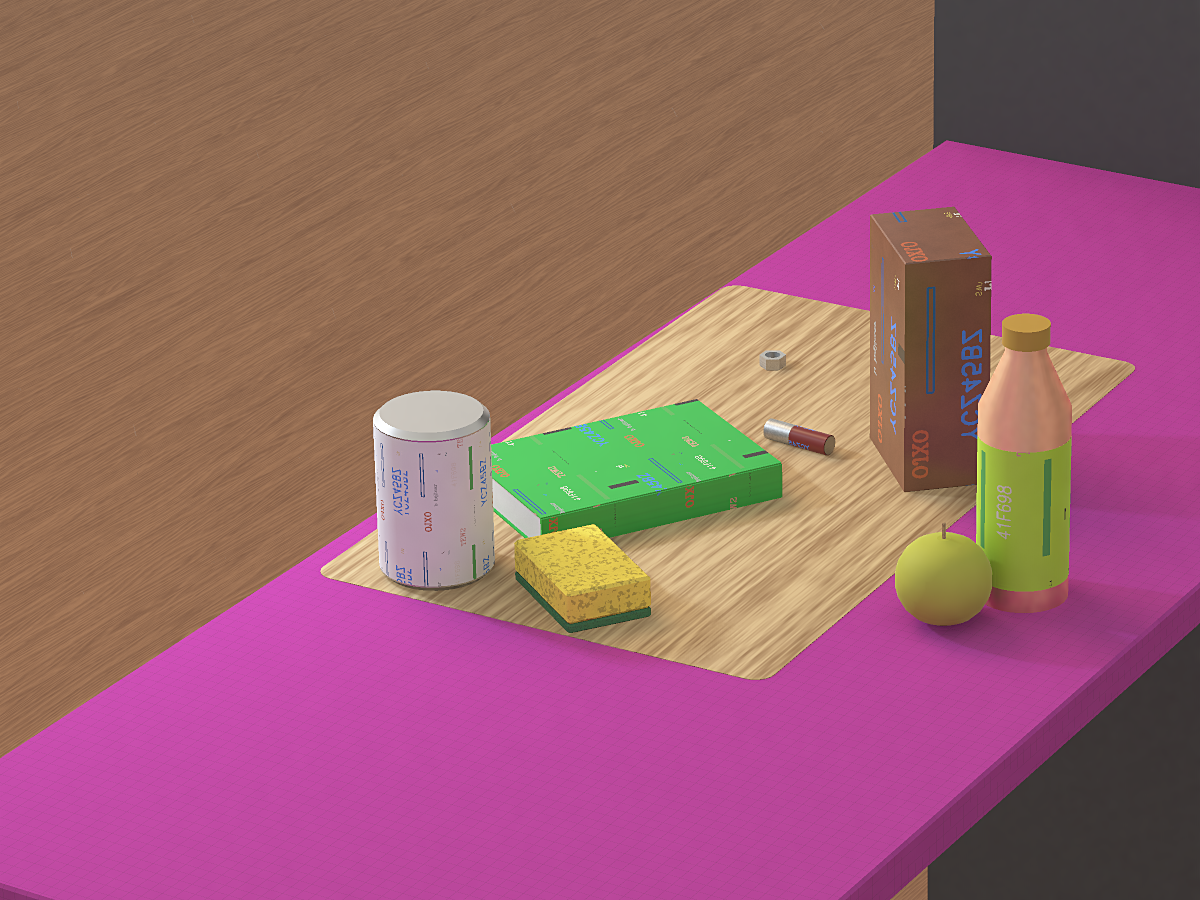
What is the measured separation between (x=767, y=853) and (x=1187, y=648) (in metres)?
1.159

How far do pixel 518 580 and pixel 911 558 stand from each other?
26.0 centimetres

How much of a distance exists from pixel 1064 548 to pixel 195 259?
2733 millimetres

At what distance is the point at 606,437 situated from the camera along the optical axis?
3.204m

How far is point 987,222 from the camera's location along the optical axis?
3614 mm

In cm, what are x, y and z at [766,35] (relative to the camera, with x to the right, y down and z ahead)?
(21.8, -54.3, 629.0)

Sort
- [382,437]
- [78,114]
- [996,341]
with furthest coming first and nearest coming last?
[78,114]
[996,341]
[382,437]

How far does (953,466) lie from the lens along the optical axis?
317.3cm

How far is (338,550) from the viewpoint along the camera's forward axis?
122.53 inches

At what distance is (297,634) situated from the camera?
9.848 feet

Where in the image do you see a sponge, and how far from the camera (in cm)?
[582, 578], 300.1 cm

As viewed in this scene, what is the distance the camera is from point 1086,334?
11.197 ft

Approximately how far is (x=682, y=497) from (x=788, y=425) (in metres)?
0.139

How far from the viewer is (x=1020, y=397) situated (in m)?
2.955

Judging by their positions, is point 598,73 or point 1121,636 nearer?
point 1121,636

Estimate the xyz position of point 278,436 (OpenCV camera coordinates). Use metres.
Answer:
(-0.344, -0.014, 5.144)

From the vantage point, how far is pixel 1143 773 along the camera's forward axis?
3.895 meters

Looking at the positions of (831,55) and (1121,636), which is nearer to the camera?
(1121,636)

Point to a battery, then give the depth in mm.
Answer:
[799, 437], 3234 mm
